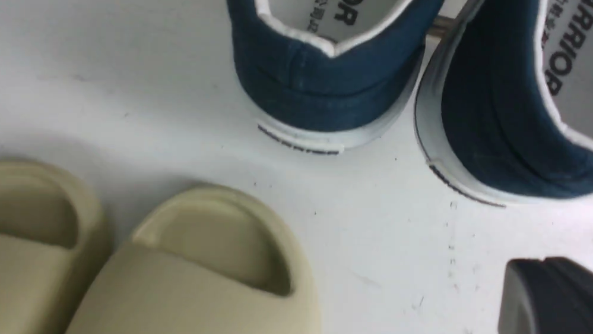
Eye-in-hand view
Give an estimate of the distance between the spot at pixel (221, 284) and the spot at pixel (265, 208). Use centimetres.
Close to 4.8 cm.
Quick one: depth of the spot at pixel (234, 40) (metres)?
Close to 0.160 m.
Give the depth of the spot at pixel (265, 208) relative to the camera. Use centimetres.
Approximately 26.6 cm.
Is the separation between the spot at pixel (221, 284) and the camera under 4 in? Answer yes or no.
No
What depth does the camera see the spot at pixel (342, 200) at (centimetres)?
Depth: 28.5 cm.
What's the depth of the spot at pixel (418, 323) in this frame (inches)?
The depth is 10.8 in.
